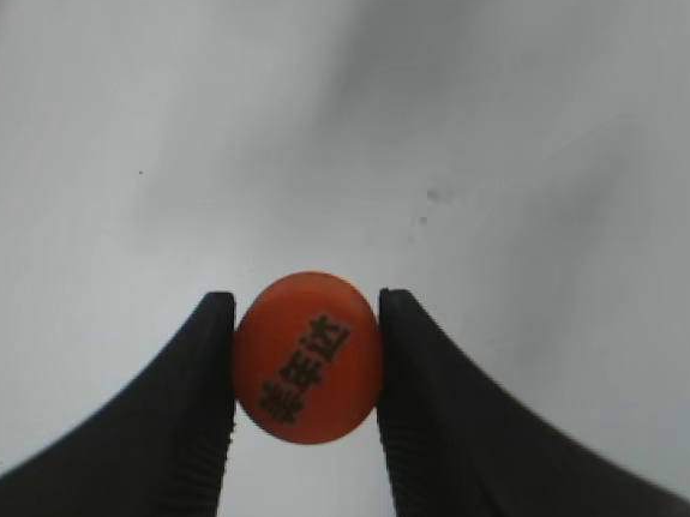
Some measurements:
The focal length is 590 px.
Guess how far the orange cap is from the lens.

approx. 99 mm

What's the orange cap's width?

approx. 26 mm

